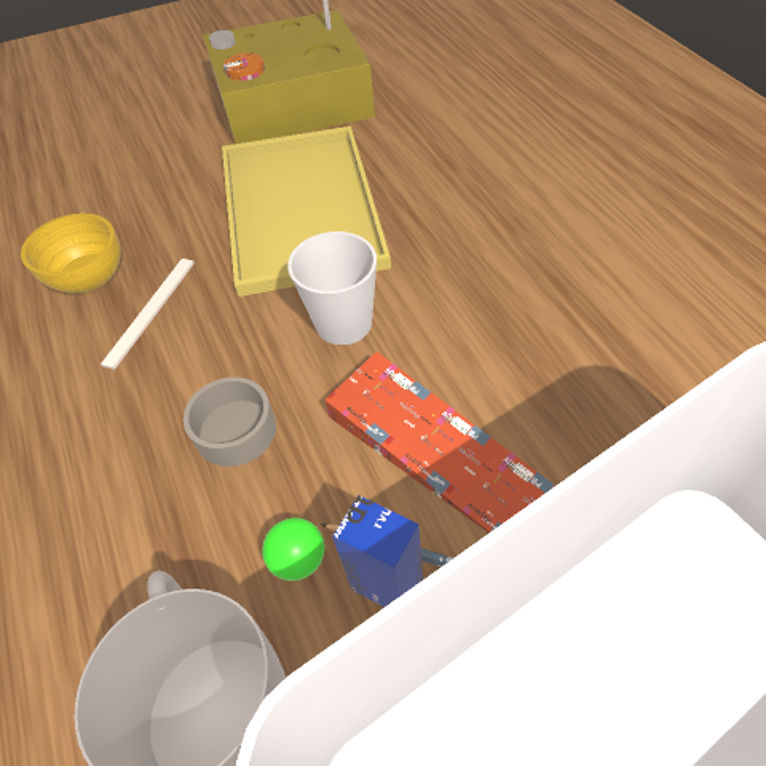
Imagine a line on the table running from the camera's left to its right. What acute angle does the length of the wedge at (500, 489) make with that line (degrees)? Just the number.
41

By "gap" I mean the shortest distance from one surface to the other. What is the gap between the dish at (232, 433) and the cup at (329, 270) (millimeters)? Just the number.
78

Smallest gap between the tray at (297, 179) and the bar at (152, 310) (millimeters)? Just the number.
41

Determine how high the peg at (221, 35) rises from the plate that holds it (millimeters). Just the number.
9

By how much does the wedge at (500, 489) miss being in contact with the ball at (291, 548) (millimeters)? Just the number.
82

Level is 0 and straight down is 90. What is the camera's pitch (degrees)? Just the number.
54

